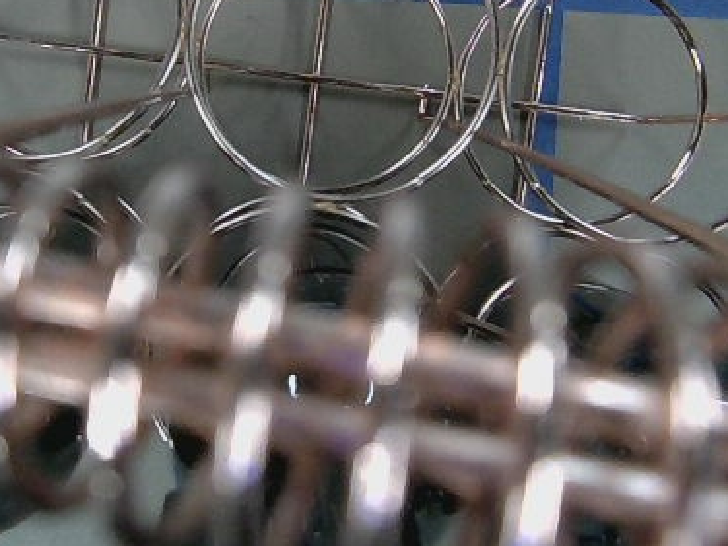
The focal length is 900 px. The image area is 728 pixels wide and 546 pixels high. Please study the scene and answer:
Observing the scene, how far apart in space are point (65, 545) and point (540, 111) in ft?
0.848

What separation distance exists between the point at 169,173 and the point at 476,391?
10.50 inches

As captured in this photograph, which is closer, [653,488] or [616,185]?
[653,488]

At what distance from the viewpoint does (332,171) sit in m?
0.356

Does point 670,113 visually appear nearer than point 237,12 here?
No

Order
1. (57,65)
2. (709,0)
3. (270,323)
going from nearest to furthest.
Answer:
(270,323), (57,65), (709,0)

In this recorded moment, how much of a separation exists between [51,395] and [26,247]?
0.057ft

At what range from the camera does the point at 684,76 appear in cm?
36.7

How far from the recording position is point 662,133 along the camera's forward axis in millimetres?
369

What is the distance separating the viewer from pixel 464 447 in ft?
0.327

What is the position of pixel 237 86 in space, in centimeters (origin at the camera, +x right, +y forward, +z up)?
(-5.0, 34.7, 7.4)

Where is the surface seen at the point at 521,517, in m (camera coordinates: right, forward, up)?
(0.017, 0.100, -0.026)

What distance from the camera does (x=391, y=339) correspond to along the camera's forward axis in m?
0.096

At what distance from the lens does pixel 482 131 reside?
0.355 m

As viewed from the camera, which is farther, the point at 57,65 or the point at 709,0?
the point at 709,0

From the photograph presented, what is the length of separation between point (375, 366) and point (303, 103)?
10.51 inches

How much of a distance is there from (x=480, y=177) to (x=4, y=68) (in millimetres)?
193

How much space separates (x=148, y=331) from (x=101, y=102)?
265mm

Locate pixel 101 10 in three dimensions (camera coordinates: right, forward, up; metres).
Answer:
(-0.102, 0.336, 0.102)

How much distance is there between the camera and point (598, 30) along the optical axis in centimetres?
36.0

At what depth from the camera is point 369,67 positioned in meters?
0.352

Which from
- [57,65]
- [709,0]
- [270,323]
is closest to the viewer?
[270,323]

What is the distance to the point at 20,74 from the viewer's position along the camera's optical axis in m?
0.337
